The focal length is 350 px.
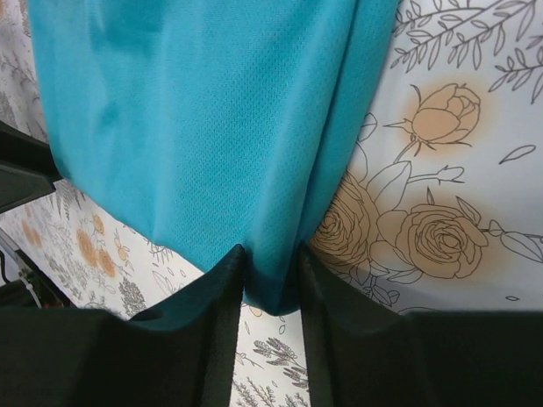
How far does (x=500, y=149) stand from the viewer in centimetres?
9.3

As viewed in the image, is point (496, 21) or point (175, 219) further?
point (175, 219)

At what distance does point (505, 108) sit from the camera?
0.295 ft

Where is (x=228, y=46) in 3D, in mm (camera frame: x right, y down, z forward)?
(-16, -60, 131)

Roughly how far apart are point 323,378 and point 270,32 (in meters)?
0.11

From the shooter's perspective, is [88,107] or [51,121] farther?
[51,121]

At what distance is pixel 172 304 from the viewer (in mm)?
82

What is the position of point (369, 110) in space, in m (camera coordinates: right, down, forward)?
(0.033, -0.031, 0.114)

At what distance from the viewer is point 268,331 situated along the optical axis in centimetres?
18.5

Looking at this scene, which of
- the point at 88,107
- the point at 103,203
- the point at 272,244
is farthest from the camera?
the point at 103,203

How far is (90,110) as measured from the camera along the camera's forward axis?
0.693 ft

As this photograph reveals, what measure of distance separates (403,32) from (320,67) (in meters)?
0.03

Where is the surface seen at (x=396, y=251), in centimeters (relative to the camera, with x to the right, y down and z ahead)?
(4.5, 1.7, 12.3)

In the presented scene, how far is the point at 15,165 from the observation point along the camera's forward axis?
0.762ft

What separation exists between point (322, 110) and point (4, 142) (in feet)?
0.90

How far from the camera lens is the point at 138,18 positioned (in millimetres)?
158

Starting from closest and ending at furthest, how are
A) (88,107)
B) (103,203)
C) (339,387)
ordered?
(339,387)
(88,107)
(103,203)

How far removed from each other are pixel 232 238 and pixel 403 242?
0.241ft

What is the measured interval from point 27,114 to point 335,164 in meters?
0.34

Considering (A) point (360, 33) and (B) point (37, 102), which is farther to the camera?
(B) point (37, 102)

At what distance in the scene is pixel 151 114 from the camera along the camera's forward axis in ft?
0.58

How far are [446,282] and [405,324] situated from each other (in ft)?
0.30

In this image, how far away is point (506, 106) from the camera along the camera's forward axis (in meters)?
0.09
